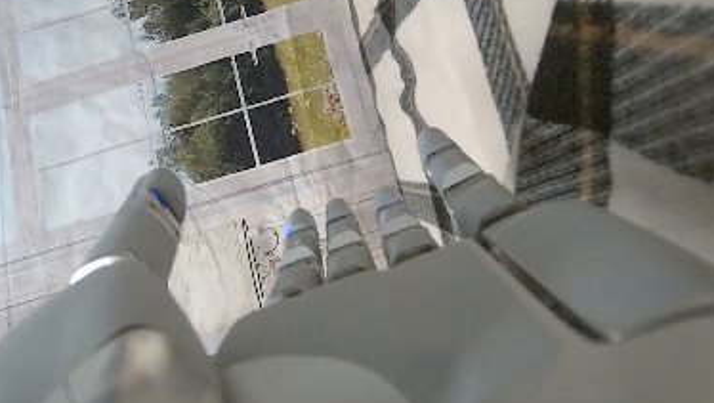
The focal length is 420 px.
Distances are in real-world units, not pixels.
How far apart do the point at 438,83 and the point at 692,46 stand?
20.5cm

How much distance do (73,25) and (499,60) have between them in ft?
1.925

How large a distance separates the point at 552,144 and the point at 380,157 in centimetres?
39.2

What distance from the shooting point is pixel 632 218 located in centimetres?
14.6

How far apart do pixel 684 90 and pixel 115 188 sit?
0.555 meters

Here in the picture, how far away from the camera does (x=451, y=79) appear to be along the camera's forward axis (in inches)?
11.12

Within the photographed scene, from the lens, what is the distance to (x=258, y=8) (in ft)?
1.838

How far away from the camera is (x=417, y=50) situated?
12.98 inches

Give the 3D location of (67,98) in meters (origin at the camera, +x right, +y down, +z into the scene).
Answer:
(-0.395, -0.129, 0.518)

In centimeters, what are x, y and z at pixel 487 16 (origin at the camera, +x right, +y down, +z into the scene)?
(6.2, -8.4, 21.6)

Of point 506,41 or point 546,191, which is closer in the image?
point 546,191

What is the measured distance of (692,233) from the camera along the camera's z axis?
0.128 metres

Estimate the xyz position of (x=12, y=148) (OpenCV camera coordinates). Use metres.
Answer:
(-0.465, -0.065, 0.504)

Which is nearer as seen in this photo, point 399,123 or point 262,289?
point 399,123

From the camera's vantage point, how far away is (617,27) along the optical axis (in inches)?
4.95

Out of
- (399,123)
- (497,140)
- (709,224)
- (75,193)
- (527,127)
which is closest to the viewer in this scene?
(709,224)

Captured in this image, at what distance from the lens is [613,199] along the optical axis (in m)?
0.150

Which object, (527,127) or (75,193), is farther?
(75,193)

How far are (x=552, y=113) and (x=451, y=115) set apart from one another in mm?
144

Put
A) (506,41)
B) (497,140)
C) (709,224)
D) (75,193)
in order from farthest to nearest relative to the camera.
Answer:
1. (75,193)
2. (497,140)
3. (506,41)
4. (709,224)

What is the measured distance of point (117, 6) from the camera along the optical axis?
1.774 ft

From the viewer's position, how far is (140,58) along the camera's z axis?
0.534 m

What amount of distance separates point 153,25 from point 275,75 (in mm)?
187
